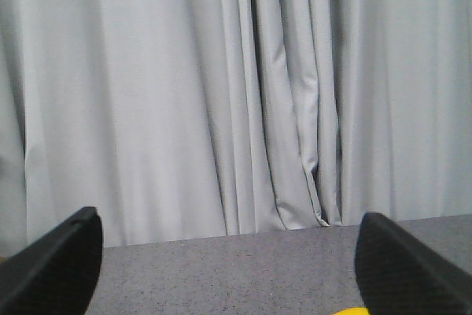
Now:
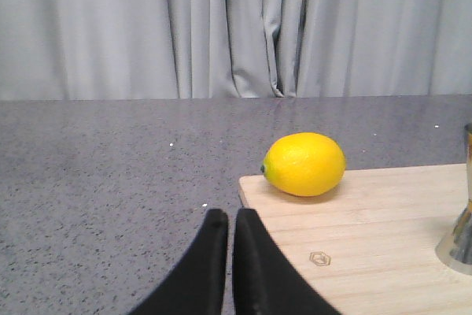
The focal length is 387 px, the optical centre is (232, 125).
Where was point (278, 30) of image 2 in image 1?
[317, 166]
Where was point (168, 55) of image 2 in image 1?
[215, 196]
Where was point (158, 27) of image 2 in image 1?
[205, 173]
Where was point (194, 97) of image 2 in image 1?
[241, 232]
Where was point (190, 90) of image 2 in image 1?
[237, 225]
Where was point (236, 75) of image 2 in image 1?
[280, 208]
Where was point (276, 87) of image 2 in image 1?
[321, 218]
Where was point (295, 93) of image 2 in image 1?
[340, 222]
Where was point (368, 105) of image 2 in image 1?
[417, 233]
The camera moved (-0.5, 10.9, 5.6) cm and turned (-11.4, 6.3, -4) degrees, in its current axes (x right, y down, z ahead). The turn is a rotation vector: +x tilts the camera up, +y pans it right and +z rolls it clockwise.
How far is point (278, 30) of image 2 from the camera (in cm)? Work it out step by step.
Match in image 1: (317, 166)
Lens distortion: small
Without the rotation = (317, 166) rotated by (11.4, -6.3, 4) degrees = (273, 93)
Shift in y = 93 − 30 = 63 px
Pixels from centre = 93 − 125 = -32 px
Depth = (focal length × move down − pixels from centre × move ahead) / shift = (387 × 10.9 − (-32) × 5.6) / 63 = (4218.3 − (-179.2)) / 63 = 4397.5 / 63 = 69.8 cm
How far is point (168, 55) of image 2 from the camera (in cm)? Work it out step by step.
Match in image 1: (215, 196)
Lens distortion: small
Without the rotation = (215, 196) rotated by (11.4, -6.3, 4) degrees = (170, 116)
Shift in y = 116 − 55 = 61 px
Pixels from centre = 116 − 125 = -9 px
Depth = (focal length × move down − pixels from centre × move ahead) / shift = (387 × 10.9 − (-9) × 5.6) / 61 = (4218.3 − (-50.4)) / 61 = 4268.7 / 61 = 70.0 cm
